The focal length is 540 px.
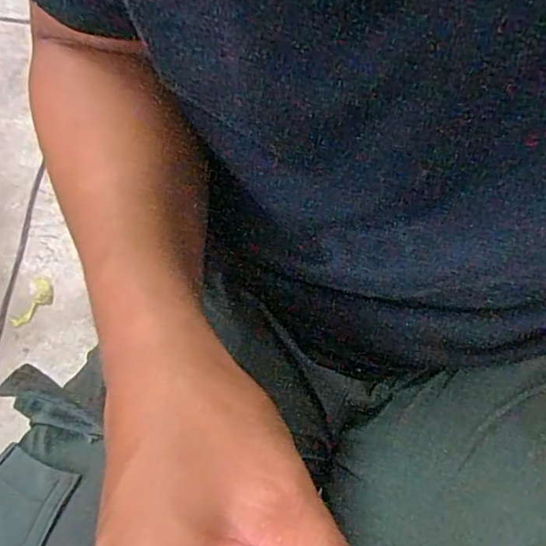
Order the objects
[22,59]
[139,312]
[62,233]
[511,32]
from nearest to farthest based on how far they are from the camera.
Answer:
[139,312]
[511,32]
[62,233]
[22,59]

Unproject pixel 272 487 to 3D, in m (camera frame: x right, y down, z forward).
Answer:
(0.000, 0.065, 0.155)

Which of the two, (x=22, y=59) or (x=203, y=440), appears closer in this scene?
(x=203, y=440)

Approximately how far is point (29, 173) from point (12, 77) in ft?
1.248

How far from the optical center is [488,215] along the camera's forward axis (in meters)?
0.293

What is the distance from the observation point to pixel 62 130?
0.289m

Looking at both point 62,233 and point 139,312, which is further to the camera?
point 62,233

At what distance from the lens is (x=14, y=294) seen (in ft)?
2.882

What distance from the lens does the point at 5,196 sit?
1.058m

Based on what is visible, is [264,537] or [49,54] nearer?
[264,537]

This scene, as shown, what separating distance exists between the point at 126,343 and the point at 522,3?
0.802ft

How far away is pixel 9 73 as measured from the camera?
134.5 centimetres

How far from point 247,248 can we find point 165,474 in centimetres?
17.7

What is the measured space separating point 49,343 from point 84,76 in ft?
2.011

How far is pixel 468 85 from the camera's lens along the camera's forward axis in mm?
291

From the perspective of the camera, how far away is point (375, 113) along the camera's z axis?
1.013 ft

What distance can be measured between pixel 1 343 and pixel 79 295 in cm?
13.5

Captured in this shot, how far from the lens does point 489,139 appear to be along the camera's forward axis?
290 millimetres

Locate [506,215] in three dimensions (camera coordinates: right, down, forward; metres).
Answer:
(0.125, -0.029, 0.287)

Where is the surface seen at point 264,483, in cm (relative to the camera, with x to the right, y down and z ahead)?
(-0.2, 6.4, 15.5)

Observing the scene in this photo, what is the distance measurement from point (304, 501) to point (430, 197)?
7.97 inches

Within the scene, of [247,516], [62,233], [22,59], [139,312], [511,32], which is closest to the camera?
[247,516]

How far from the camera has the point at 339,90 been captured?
1.008 feet
